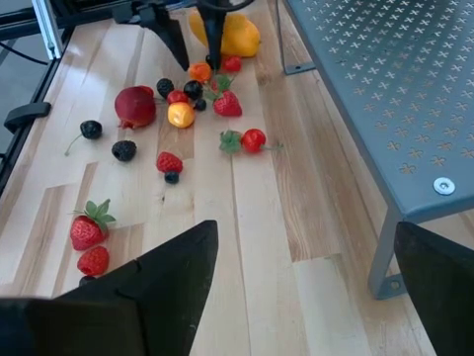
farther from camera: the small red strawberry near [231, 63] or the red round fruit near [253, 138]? small red strawberry
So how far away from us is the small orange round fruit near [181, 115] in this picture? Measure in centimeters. 38.1
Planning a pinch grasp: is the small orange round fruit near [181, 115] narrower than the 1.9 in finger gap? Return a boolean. True
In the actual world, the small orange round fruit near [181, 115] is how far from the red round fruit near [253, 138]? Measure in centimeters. 10.0
